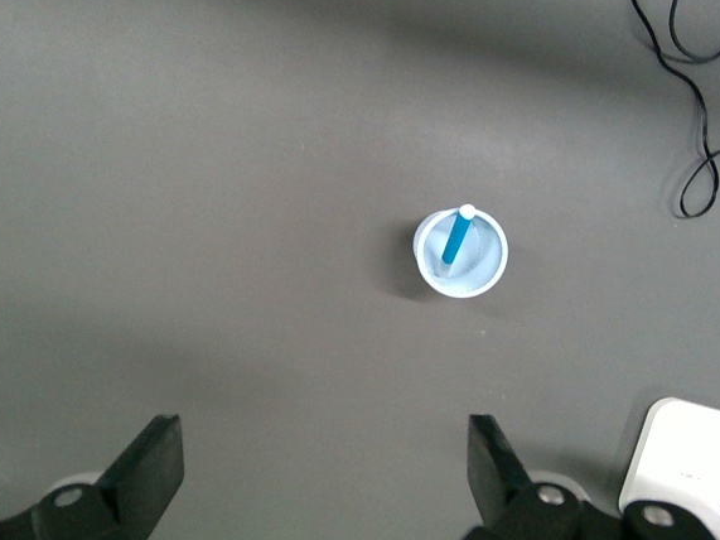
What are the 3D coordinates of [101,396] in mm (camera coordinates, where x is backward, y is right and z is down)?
(-604, -324, 159)

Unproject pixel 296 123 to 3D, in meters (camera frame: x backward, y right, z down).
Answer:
(-0.565, -0.074, -0.172)

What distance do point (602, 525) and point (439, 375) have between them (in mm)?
505

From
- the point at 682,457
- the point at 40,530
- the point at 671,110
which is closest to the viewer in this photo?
the point at 40,530

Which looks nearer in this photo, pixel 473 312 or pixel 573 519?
pixel 573 519

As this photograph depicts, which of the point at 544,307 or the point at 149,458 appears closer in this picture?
the point at 149,458

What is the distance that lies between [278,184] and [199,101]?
5.24 inches

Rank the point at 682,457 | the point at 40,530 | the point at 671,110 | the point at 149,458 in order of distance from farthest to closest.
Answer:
the point at 682,457
the point at 671,110
the point at 149,458
the point at 40,530

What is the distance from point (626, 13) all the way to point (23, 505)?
0.950m

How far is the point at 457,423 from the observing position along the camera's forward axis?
0.610m

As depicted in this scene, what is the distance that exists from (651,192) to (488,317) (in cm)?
24.0

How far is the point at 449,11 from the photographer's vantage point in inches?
21.67

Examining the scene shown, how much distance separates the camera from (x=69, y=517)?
0.100m

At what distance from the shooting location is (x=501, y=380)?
60.3cm

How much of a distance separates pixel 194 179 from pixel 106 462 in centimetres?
37.6

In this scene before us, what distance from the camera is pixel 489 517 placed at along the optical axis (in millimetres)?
126

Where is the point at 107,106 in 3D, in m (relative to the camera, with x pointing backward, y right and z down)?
(-0.561, -0.298, -0.193)

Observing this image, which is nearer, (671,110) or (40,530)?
(40,530)

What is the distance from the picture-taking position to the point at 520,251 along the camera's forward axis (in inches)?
22.98

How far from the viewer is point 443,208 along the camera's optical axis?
577 millimetres

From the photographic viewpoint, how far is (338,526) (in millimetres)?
625

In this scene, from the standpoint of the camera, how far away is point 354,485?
2.030 feet

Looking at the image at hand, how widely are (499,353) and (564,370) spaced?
0.268 ft
